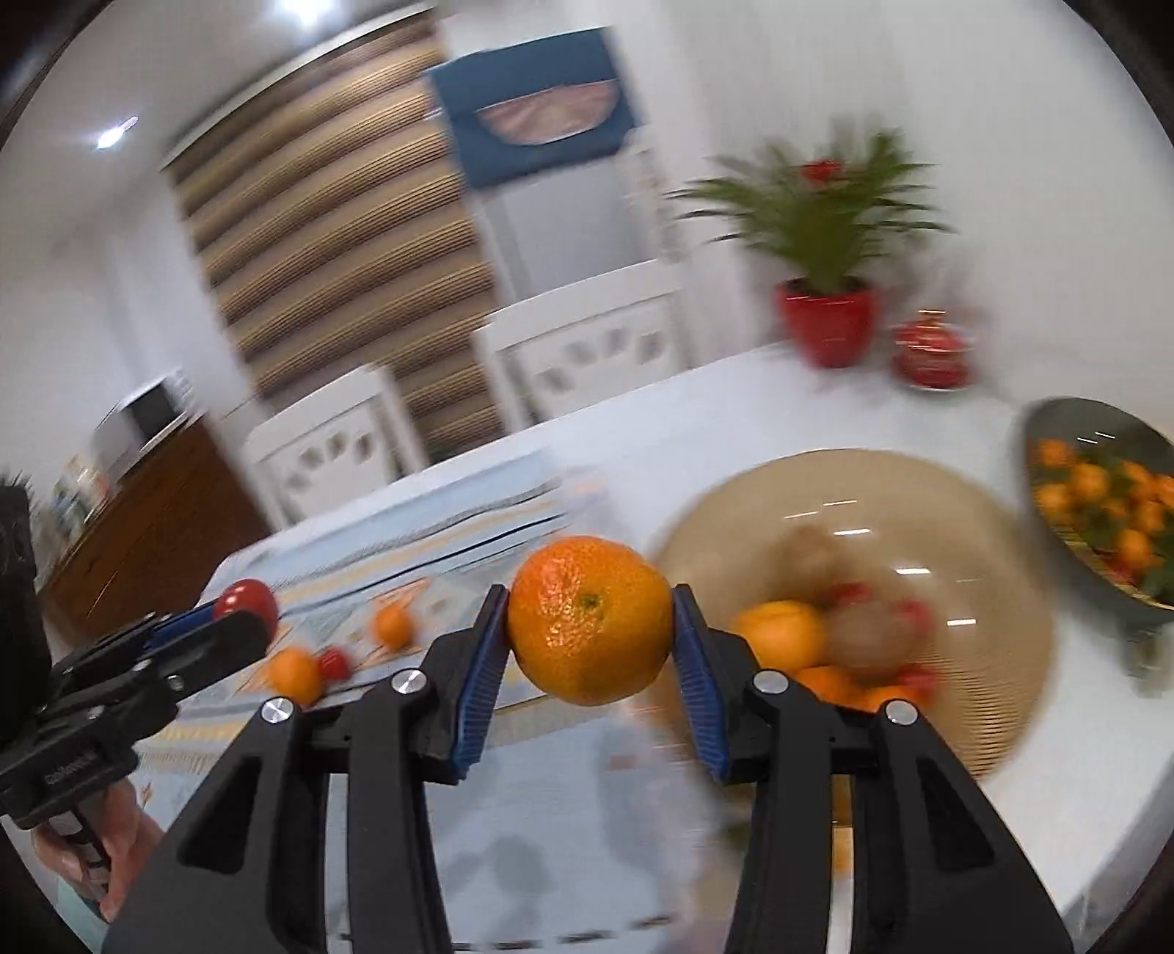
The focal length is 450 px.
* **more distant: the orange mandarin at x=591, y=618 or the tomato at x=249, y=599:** The tomato.
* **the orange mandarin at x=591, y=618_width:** 1.6 inches.
